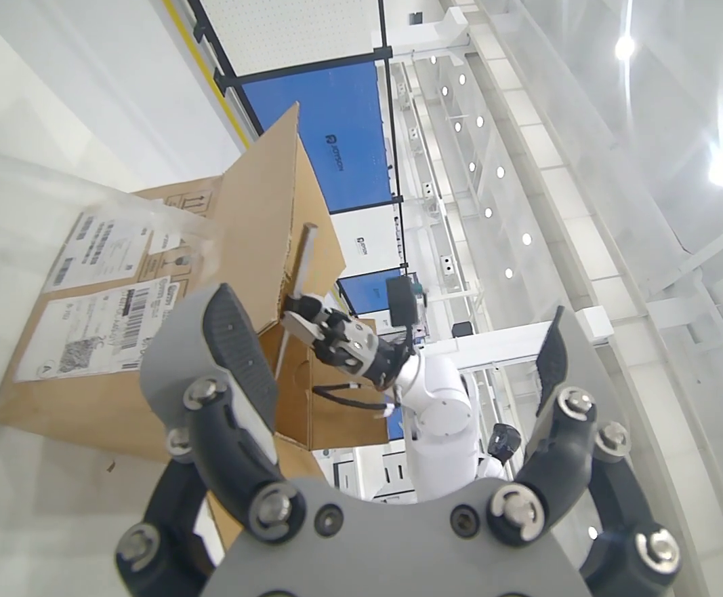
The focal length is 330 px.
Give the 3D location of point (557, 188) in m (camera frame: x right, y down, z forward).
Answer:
(3.079, -1.733, 4.737)

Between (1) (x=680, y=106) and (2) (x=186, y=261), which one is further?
(1) (x=680, y=106)

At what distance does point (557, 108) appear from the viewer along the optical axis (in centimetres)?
476.6

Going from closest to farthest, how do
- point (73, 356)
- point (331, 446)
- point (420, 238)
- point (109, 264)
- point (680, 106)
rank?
point (73, 356)
point (109, 264)
point (331, 446)
point (680, 106)
point (420, 238)

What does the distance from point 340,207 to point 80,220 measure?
3.142 meters

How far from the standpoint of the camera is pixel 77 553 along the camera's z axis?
0.984ft

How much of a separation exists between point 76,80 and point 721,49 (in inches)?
192.76

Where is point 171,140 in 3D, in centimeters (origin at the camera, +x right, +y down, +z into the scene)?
(-91.3, -75.4, 159.4)

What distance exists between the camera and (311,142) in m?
2.658

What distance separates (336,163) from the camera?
9.393ft

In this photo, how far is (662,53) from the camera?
9.674 ft

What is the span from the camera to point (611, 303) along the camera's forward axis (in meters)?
4.095

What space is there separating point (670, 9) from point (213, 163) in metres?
4.806

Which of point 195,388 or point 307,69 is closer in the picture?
point 195,388

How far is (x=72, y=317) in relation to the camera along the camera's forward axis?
0.295m

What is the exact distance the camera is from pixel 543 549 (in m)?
0.052

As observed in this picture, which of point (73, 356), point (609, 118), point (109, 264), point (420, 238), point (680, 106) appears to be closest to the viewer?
point (73, 356)

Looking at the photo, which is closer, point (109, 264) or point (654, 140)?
point (109, 264)

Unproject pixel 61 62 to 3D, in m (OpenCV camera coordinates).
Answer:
(-0.982, -0.764, 1.046)

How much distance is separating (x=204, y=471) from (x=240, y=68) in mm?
2685

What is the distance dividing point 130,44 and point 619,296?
17.876 feet

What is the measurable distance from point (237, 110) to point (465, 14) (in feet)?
20.798

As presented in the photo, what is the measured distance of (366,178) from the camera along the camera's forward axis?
3050 millimetres
